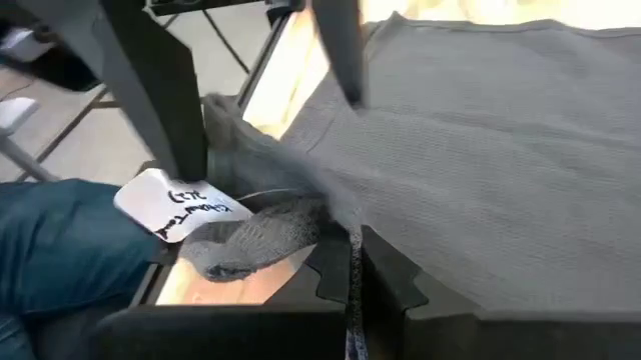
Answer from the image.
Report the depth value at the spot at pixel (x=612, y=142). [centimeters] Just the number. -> 23.8
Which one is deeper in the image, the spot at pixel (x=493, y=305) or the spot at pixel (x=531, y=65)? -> spot at pixel (x=531, y=65)
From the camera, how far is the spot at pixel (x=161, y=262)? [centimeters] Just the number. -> 25.4
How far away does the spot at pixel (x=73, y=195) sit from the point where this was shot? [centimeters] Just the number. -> 61.7
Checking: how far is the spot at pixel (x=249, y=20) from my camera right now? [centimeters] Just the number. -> 235.2
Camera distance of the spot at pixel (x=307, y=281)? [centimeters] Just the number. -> 6.7
